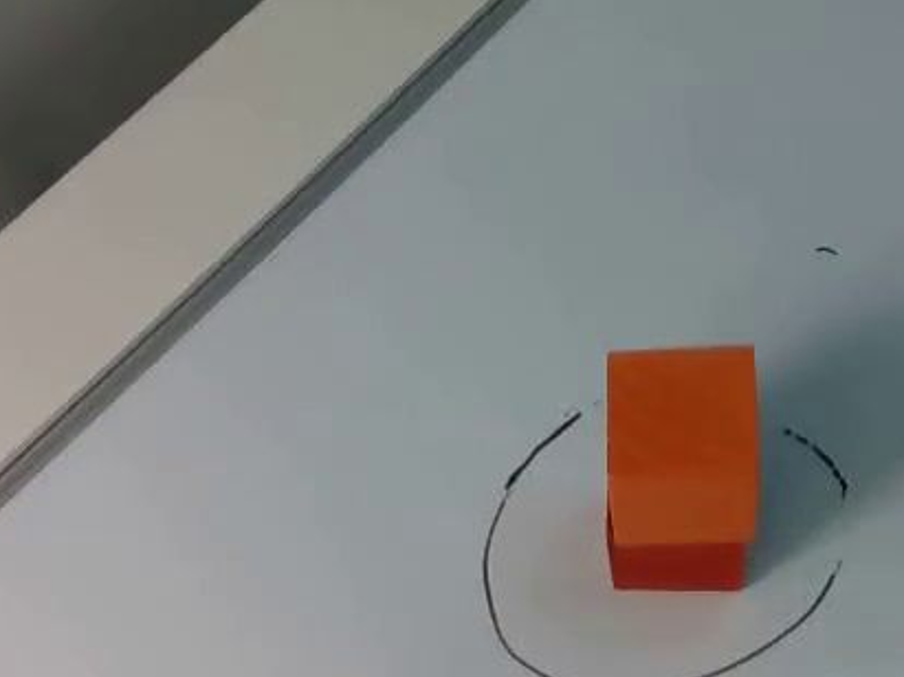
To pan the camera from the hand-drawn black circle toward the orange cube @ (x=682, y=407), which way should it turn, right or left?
left

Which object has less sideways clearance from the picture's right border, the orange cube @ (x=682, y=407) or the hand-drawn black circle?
the hand-drawn black circle

